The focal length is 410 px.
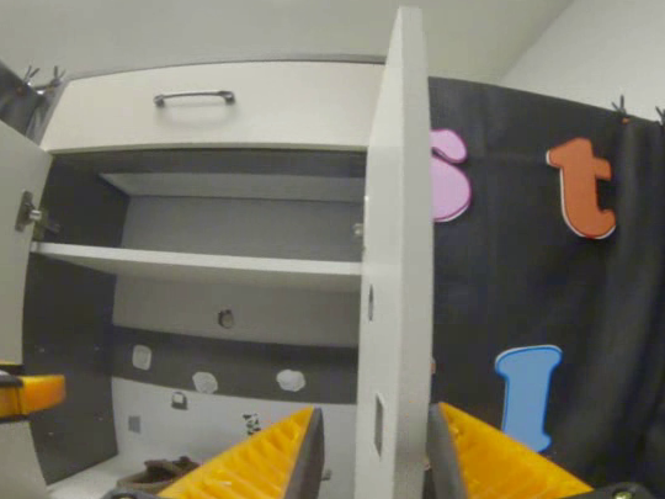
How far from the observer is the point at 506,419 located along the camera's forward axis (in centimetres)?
68.3

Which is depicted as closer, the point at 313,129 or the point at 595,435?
the point at 313,129

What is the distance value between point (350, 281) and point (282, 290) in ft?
0.775

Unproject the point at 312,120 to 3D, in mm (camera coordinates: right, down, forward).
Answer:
(-27, -179, 460)

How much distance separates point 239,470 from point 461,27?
2.016 m

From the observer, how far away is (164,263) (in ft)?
1.489

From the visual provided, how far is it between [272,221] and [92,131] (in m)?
0.370

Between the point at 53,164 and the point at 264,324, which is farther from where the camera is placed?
the point at 264,324

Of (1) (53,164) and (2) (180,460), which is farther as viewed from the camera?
(2) (180,460)

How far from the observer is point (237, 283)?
655 mm

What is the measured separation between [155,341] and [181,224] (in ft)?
0.841

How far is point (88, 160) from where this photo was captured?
0.498m

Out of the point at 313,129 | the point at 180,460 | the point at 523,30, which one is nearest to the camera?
the point at 313,129

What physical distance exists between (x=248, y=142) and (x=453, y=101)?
1.888 ft

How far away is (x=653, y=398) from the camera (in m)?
0.637

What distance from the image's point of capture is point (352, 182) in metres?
0.593

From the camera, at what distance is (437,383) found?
699 mm

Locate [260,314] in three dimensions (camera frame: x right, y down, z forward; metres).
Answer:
(-0.131, 0.132, 0.694)

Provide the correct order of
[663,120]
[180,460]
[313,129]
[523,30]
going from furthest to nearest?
[523,30] → [663,120] → [180,460] → [313,129]

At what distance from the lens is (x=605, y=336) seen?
682 millimetres

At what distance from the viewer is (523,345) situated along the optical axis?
0.705 meters

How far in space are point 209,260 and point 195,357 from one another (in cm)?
32.7

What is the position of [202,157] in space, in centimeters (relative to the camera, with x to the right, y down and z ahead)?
(-17.0, -13.4, 48.2)
